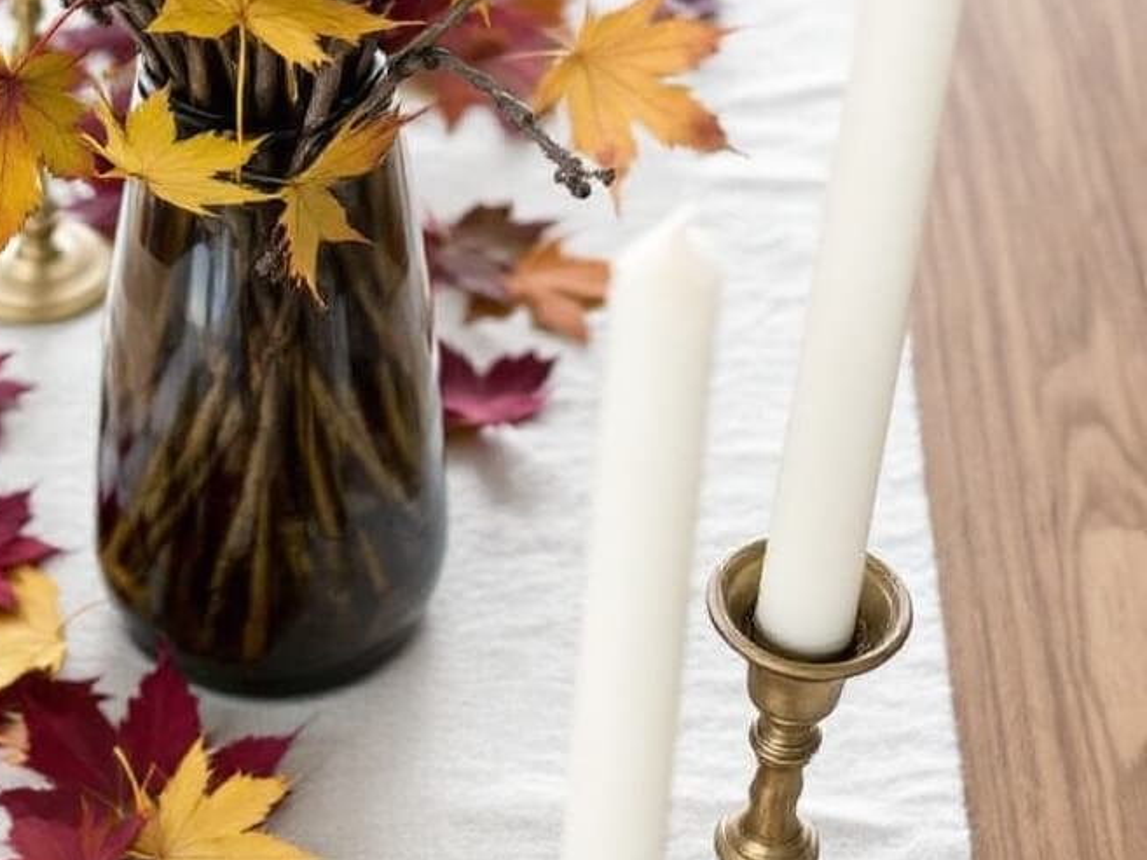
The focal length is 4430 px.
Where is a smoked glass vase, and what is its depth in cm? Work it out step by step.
Pixel: (269, 440)
Opposite edges: (266, 178), (269, 691)
Size in the image = sqrt((269 - 266)^2 + (691 - 178)^2) = 513 px
Real size ≈ 15.7 cm
Depth = focal length * real size / size in the image = 4430 * 15.7 / 513 = 135.6 cm
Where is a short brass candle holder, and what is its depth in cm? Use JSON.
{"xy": [788, 848], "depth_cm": 127.2}
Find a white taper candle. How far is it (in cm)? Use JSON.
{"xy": [629, 639], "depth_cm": 105.0}
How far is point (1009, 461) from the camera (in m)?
1.479
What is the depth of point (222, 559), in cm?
137.5
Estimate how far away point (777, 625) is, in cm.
120.3
